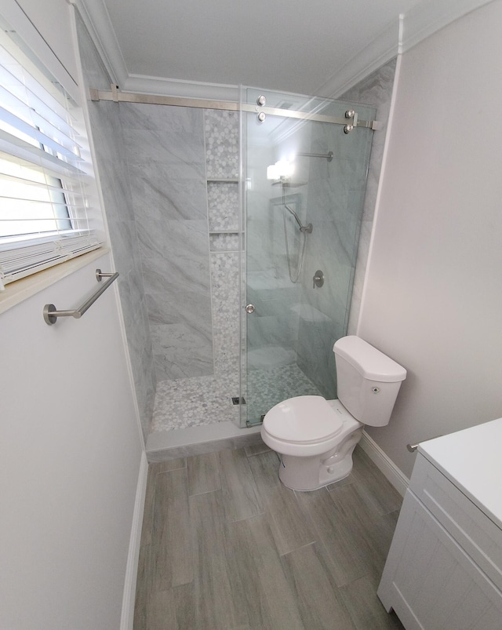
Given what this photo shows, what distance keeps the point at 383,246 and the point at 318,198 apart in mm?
529

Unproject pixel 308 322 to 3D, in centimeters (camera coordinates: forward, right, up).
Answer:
(200, 44, -5)

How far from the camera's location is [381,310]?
5.26 feet

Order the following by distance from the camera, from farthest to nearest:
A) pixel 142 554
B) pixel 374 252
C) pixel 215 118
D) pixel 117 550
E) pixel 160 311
pixel 160 311
pixel 215 118
pixel 374 252
pixel 142 554
pixel 117 550

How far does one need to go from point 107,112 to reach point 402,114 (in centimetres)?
156

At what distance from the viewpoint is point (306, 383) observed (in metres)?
2.12

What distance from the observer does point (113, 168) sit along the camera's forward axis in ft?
4.86

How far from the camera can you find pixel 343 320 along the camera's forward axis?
6.31ft

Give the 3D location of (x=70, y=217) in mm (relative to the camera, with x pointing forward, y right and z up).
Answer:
(1013, -692, 372)

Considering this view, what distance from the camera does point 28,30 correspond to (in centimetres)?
69

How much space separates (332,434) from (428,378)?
0.56 m

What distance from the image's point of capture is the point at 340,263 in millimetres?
1830

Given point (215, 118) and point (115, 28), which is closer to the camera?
point (115, 28)

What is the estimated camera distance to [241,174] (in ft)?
4.57

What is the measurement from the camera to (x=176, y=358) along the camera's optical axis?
2473mm

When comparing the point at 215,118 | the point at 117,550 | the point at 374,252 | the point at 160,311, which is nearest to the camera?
the point at 117,550

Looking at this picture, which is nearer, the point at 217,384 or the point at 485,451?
the point at 485,451

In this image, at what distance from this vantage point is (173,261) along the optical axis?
7.20 ft

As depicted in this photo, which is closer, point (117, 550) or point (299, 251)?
point (117, 550)

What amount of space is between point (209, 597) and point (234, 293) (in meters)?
1.90

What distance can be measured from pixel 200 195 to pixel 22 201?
1583mm

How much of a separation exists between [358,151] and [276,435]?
5.62 ft

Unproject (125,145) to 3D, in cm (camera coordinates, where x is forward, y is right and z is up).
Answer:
(186, -88, 119)
